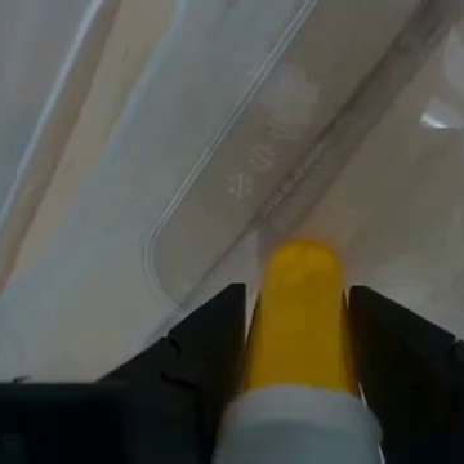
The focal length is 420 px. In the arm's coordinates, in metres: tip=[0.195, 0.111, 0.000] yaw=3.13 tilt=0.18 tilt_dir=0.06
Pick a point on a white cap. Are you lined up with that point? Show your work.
White cap: pixel (300, 423)
Spot straight below the gripper: (310, 285)
Gap right in the image ≈ 0.005 m, ignoring height (the point only appears left of the landing spot because of the viewpoint)
Gap up in the image ≈ 0.017 m, ignoring height (the point only appears below the landing spot because of the viewpoint)
Image right, in the arm's axes = (cos(yaw), sin(yaw)) = (cos(3.13), sin(3.13)) = (-1.000, 0.012)
Image up, in the arm's axes = (-sin(yaw), cos(yaw)) = (-0.012, -1.000)
Move = gap right * image right + gap up * image up = 0.005 * (-1.000, 0.012) + 0.017 * (-0.012, -1.000) = (-0.005, -0.017) m
Target = tip + move = (0.195, 0.111) + (-0.005, -0.017) = (0.190, 0.094) m
Length of the move = sqrt((-0.005)^2 + (-0.017)^2) = 0.018 m
Lined up (within 0.02 m)? 0.018 < 0.02, so yes
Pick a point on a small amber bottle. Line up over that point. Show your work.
Small amber bottle: pixel (295, 316)
Spot straight below the gripper: (310, 285)
Gap right in the image ≈ 0.001 m
Gap up in the image ≈ 0.016 m, ignoring height (the point only appears below the landing spot because of the viewpoint)
Image right, in the arm's axes = (cos(yaw), sin(yaw)) = (cos(3.13), sin(3.13)) = (-1.000, 0.012)
Image up, in the arm's axes = (-sin(yaw), cos(yaw)) = (-0.012, -1.000)
Move = gap right * image right + gap up * image up = 0.001 * (-1.000, 0.012) + 0.016 * (-0.012, -1.000) = (-0.001, -0.016) m
Target = tip + move = (0.195, 0.111) + (-0.001, -0.016) = (0.194, 0.095) m
Length of the move = sqrt((-0.001)^2 + (-0.016)^2) = 0.016 m
Lined up to begin with (within 0.02 m)? 0.016 < 0.02, so yes
